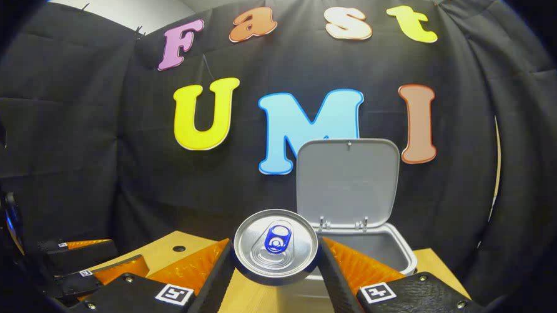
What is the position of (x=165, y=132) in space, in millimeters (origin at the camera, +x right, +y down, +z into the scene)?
(-481, -117, 746)

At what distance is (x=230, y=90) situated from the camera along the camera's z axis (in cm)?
67.6

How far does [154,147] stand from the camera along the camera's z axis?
765mm

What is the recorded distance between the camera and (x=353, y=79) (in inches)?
22.83

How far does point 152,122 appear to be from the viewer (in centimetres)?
76.4

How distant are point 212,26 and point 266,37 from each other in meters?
0.318

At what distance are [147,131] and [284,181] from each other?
0.681m

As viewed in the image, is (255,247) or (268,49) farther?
(268,49)

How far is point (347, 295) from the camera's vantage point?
0.063m

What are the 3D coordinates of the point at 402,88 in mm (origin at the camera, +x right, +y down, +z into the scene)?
(420, -259, 540)

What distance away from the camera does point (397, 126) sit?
556 millimetres

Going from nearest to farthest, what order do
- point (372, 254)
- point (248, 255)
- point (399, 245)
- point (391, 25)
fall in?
point (248, 255) → point (399, 245) → point (372, 254) → point (391, 25)

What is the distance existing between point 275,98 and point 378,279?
63.5 cm

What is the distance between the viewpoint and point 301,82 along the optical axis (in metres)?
0.622

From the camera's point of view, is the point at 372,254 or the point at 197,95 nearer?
the point at 372,254

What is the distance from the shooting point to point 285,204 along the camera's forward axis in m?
0.656

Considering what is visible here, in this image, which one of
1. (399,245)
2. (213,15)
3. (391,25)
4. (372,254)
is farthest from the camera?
(213,15)

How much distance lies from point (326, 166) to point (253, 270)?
0.273m

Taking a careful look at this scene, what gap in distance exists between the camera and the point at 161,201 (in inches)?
31.13

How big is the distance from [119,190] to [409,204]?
126.5cm

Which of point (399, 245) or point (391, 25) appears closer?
point (399, 245)

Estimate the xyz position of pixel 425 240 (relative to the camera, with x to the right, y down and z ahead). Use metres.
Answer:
(0.597, 0.385, 0.568)

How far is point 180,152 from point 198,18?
803 mm
